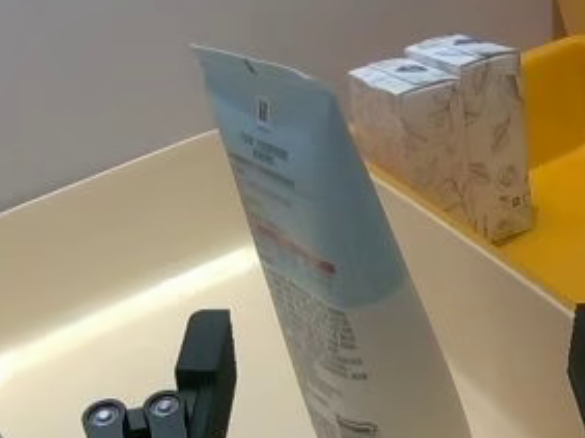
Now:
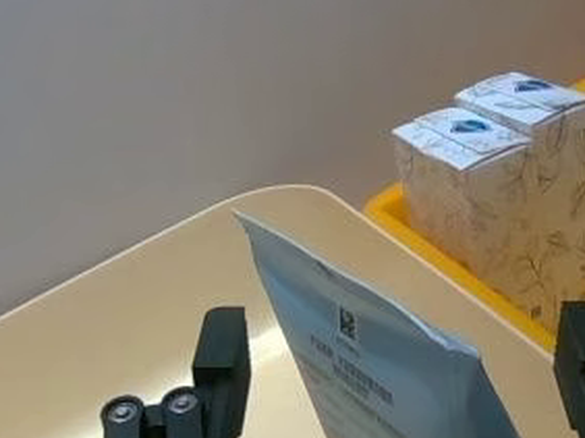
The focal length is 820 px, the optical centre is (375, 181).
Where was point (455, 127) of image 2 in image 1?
[399, 69]
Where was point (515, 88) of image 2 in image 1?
[454, 42]
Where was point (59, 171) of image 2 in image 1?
[64, 90]
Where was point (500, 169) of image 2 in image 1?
[430, 98]
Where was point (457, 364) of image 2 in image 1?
[321, 107]
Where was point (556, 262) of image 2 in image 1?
[478, 189]
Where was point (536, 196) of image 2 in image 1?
[461, 127]
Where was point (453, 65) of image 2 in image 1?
[413, 35]
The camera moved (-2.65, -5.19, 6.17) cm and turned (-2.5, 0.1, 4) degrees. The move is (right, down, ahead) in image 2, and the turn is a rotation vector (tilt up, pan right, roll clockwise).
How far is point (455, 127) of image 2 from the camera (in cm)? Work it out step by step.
Match in image 1: (399, 69)
Lens distortion: small
Without the rotation = (399, 69) rotated by (2.5, -0.1, -4) degrees = (389, 31)
Shift in y = 31 − 127 = -96 px
Pixels from centre = 31 − 181 = -150 px
Depth = (focal length × move down − pixels from centre × move ahead) / shift = (820 × (-5.19) − (-150) × 6.17) / (-96) = (-4255.8 − (-925.5)) / (-96) = -3330.3 / (-96) = 34.7 cm
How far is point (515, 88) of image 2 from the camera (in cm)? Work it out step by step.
Match in image 1: (454, 42)
Lens distortion: small
Without the rotation = (454, 42) rotated by (2.5, -0.1, -4) degrees = (442, 0)
Shift in y = 0 − 88 = -88 px
Pixels from centre = 0 − 181 = -181 px
Depth = (focal length × move down − pixels from centre × move ahead) / shift = (820 × (-5.19) − (-181) × 6.17) / (-88) = (-4255.8 − (-1116.77)) / (-88) = -3139.03 / (-88) = 35.7 cm
